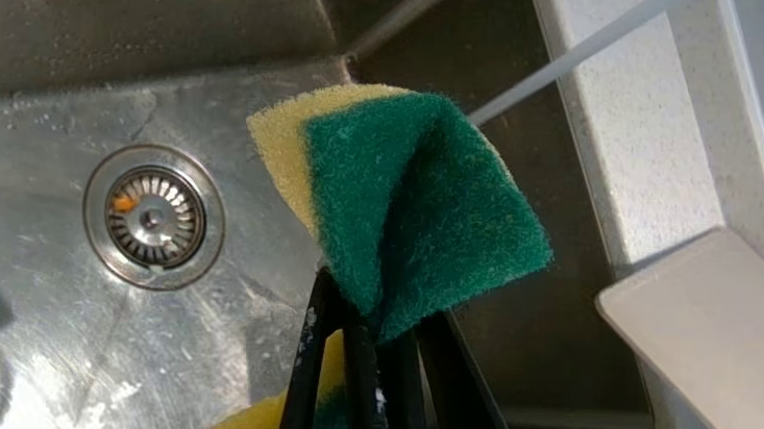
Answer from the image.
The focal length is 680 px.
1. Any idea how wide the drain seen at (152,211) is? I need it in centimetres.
11
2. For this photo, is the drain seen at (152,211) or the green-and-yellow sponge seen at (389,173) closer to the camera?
green-and-yellow sponge
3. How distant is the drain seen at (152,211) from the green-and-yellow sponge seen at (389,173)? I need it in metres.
0.46
